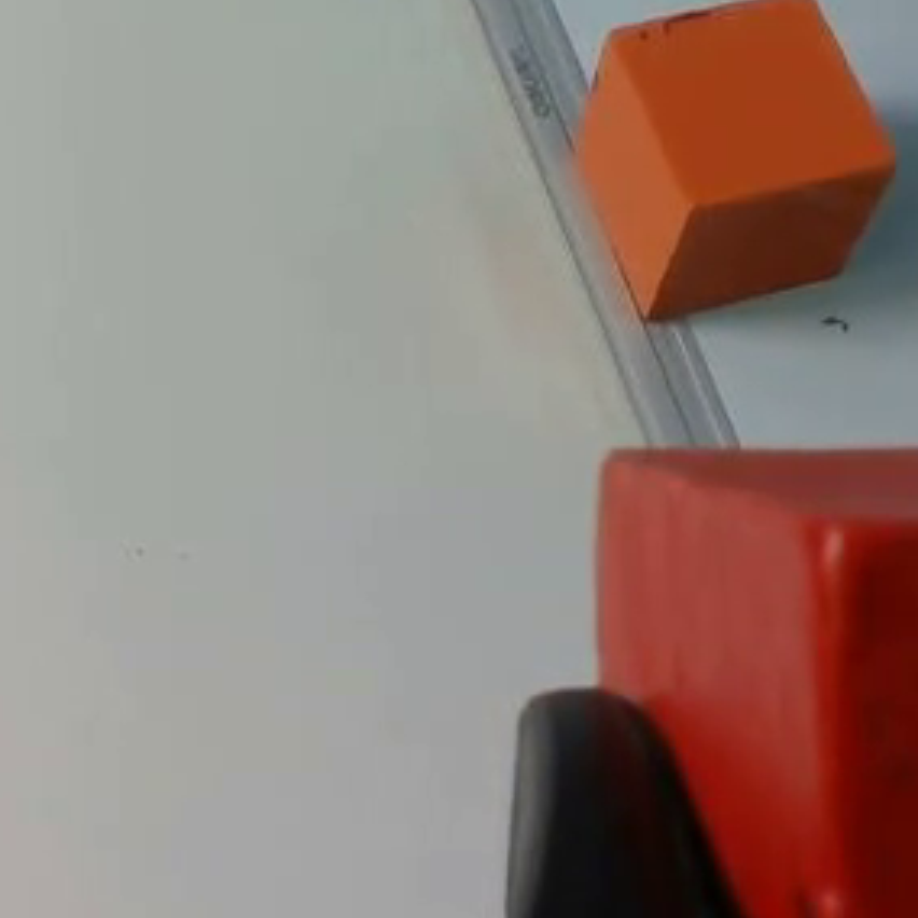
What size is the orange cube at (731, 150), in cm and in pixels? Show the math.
True span ≈ 7.1 cm
Edge pixels: (586, 188), (874, 114)
Apparent span = √((874 − 586)² + (188 − 114)²) = 297 px
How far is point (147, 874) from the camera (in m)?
0.39
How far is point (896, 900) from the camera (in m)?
0.09
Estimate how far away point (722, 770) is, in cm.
10.5
